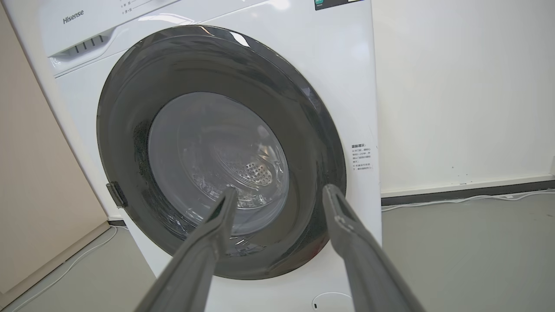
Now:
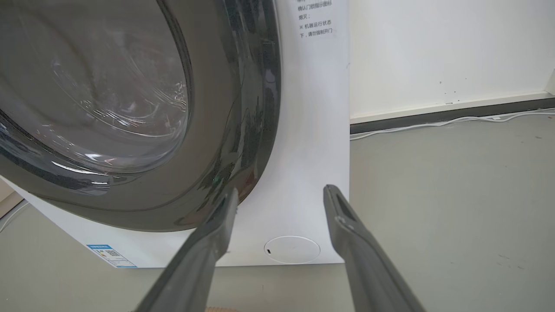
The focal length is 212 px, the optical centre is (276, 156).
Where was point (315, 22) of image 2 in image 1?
[361, 164]
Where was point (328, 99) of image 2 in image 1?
[368, 200]
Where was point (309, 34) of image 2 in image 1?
[358, 168]
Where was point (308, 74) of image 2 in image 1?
[357, 187]
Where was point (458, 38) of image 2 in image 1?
[461, 134]
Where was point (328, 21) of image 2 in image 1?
[368, 164]
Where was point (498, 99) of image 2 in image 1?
[507, 181]
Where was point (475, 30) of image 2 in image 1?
[475, 129]
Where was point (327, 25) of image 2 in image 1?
[368, 165]
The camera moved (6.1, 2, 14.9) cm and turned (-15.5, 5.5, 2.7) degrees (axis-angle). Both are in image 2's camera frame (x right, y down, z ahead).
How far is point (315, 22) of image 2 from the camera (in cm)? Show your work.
Same point in image 1: (361, 164)
Lens distortion: small
Corrected for the turn = (361, 164) rotated by (15.5, -5.5, -2.7) degrees = (339, 103)
Disparity in y = 103 - 22 = 81 px
Pixels from centre = 103 - 156 = -53 px
Depth = (focal length * move down - pixels from centre * move ahead) / disparity = (212 * 2 - (-53) * 14.9) / 81 = (424 - (-789.7)) / 81 = 1213.7 / 81 = 15.0 cm
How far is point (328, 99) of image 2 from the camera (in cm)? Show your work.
Same point in image 1: (368, 200)
Lens distortion: small
Corrected for the turn = (368, 200) rotated by (15.5, -5.5, -2.7) degrees = (344, 138)
Disparity in y = 138 - 99 = 39 px
Pixels from centre = 138 - 156 = -18 px
Depth = (focal length * move down - pixels from centre * move ahead) / disparity = (212 * 2 - (-18) * 14.9) / 39 = (424 - (-268.2)) / 39 = 692.2 / 39 = 17.7 cm
